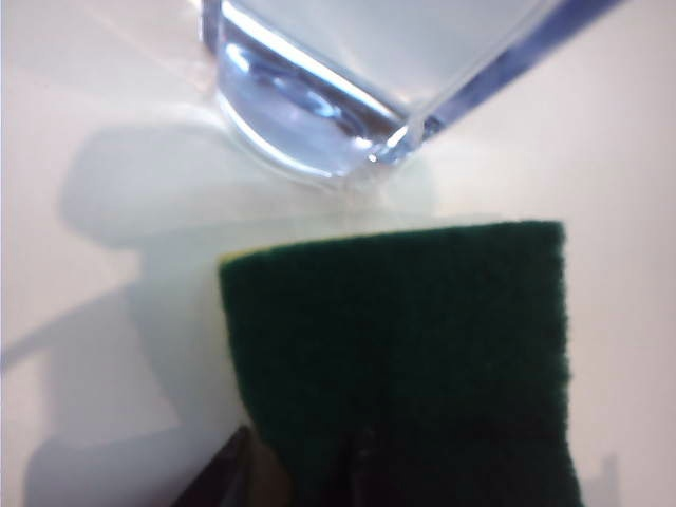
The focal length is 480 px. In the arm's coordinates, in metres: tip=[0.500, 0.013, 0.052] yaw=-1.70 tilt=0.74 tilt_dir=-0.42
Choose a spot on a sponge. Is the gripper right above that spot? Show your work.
Sponge: pixel (420, 337)
Where the gripper would land: (293, 438)
Error right in the image: about 0.029 m
Error up in the image: about 0.022 m
Image right, in the arm's axes = (cos(yaw), sin(yaw)) = (cos(-1.70), sin(-1.70)) = (-0.129, -0.992)
Image up, in the arm's axes = (-sin(yaw), cos(yaw)) = (0.992, -0.129)
Move = error right * image right + error up * image up = 0.029 * (-0.129, -0.992) + 0.022 * (0.992, -0.129) = (0.018, -0.032) m
Target = tip + move = (0.500, 0.013) + (0.018, -0.032) = (0.518, -0.019) m
Distance to move = sqrt(0.018^2 + (-0.032)^2) = 0.037 m
Lined up (within 0.02 m)? 0.037 >= 0.02, so no
